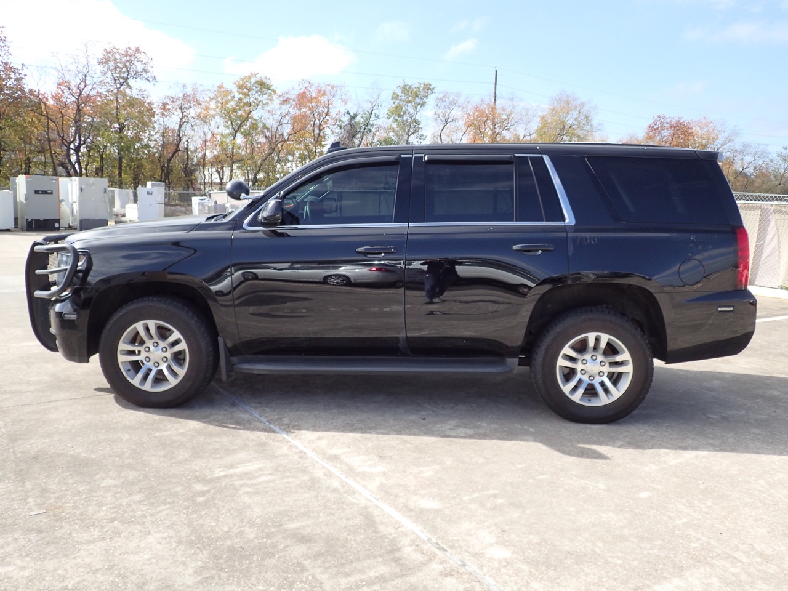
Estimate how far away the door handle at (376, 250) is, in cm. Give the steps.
Edge pixels: (355, 250), (396, 249)
Actual size ≈ 26.8 cm
Size in the image = √((396 − 355)² + (250 − 249)²) = 41 px
Focal length ≈ 680 px
Distance = focal length × actual size / size in the image = 680 × 26.8 / 41 = 444.5 cm
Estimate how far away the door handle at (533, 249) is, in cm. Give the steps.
Edge pixels: (512, 248), (554, 248)
Actual size ≈ 27.0 cm
Size in the image = 554 − 512 = 42 px
Distance = focal length × actual size / size in the image = 680 × 27.0 / 42 = 437.1 cm
